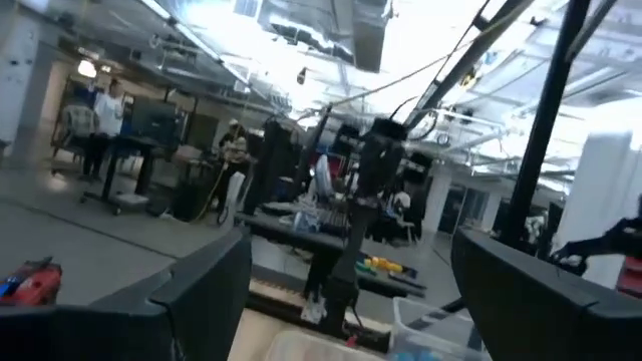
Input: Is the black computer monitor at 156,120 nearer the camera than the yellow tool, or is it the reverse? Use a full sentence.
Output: For the black computer monitor at 156,120 versus the yellow tool, closer to the camera is the yellow tool.
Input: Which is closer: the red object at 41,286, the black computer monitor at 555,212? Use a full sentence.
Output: Between the red object at 41,286 and the black computer monitor at 555,212, the lens is nearest to the red object.
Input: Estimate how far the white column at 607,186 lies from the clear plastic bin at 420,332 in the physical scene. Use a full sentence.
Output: The Euclidean distance from the clear plastic bin at 420,332 to the white column at 607,186 measures 179.0 inches.
